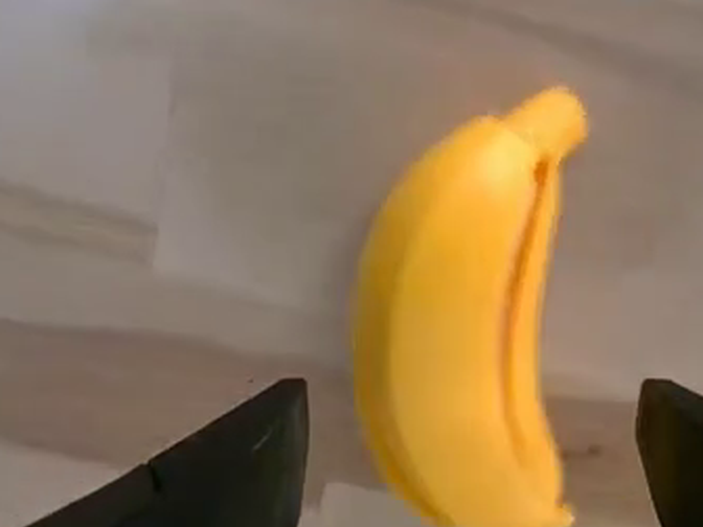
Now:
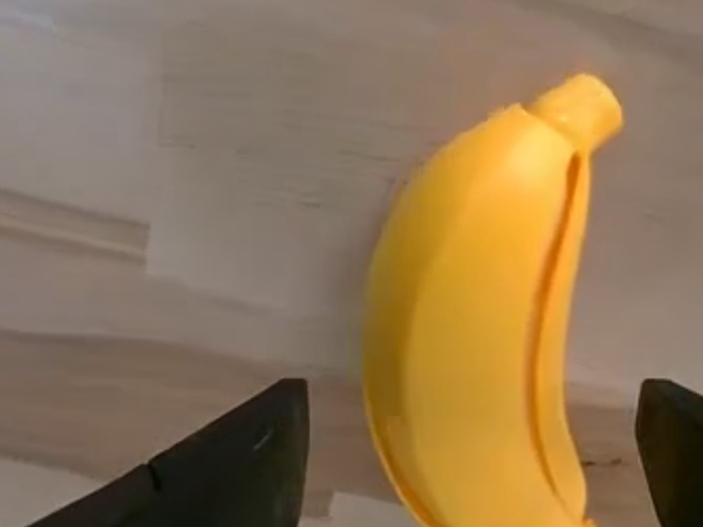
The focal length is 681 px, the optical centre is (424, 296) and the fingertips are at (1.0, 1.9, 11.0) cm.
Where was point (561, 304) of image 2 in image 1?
[532, 301]
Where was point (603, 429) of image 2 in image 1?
[581, 421]
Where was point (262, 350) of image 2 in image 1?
[262, 342]
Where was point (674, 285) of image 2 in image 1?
[643, 281]
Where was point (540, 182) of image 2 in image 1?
[507, 189]
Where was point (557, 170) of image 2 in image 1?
[523, 177]
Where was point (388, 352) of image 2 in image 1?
[374, 348]
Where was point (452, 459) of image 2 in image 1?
[435, 449]
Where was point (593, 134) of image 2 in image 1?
[560, 144]
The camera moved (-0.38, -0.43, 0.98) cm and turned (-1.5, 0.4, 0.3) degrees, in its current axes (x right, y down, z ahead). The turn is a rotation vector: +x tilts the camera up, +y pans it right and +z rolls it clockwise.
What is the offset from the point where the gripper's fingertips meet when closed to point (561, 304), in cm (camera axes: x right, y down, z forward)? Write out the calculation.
In image 1: (532, 301)
Lens distortion: small
Without the rotation = (532, 301) rotated by (1.5, -0.4, -0.3) degrees = (527, 283)
Shift in x = 527 - 561 = -34 px
Pixels from centre = 527 - 424 = 103 px
Depth = (focal length × move right - pixels from centre × move ahead) / shift = (681 × (-0.38) - 103 × 0.98) / (-34) = (-258.78 - 100.94) / (-34) = -359.72 / (-34) = 10.6 cm
Right of the camera = (x - centre x) × depth / focal length = (561 - 424) × 10.6 / 681 = 2.1 cm
Down from the camera = (y - centre y) × depth / focal length = (304 - 296) × 10.6 / 681 = 0.1 cm
From the fingertips = (right, down, depth) - fingertips = (2.1, 0.1, 10.6) - (1.0, 1.9, 11.0) = (1.1, -1.8, -0.4) cm
Between the fingers? maybe
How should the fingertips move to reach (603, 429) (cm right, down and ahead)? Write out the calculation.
In image 1: (581, 421)
Lens distortion: small
Without the rotation = (581, 421) rotated by (1.5, -0.4, -0.3) degrees = (576, 402)
Shift in x = 576 - 603 = -27 px
Pixels from centre = 576 - 424 = 152 px
Depth = (focal length × move right - pixels from centre × move ahead) / shift = (681 × (-0.38) - 152 × 0.98) / (-27) = (-258.78 - 148.96) / (-27) = -407.74 / (-27) = 15.1 cm
Right of the camera = (x - centre x) × depth / focal length = (603 - 424) × 15.1 / 681 = 4.0 cm
Down from the camera = (y - centre y) × depth / focal length = (429 - 296) × 15.1 / 681 = 2.9 cm
From the fingertips = (right, down, depth) - fingertips = (4.0, 2.9, 15.1) - (1.0, 1.9, 11.0) = (3.0, 1.0, 4.1) cm
Between the fingers? no
